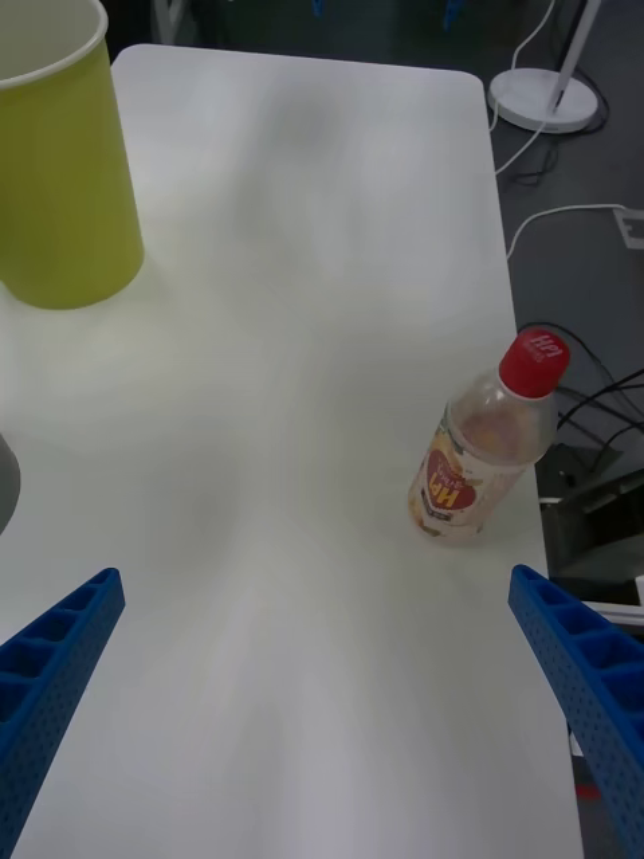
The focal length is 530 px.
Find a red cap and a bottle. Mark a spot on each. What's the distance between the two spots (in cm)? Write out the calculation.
Red cap: at (535, 363), depth: about 27.0 cm
Bottle: at (479, 446), depth: about 31.4 cm
Offset in the image plane: about 4.7 cm
Depth offset = 31.4 - 27.0 = 4.4 cm
Straight-line distance = sqrt(offset in the image plane^2 + depth offset^2) = sqrt(4.7^2 + 4.4^2) = 6.4 cm
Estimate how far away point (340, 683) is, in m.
0.378
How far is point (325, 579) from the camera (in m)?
0.418
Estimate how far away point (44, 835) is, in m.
0.326
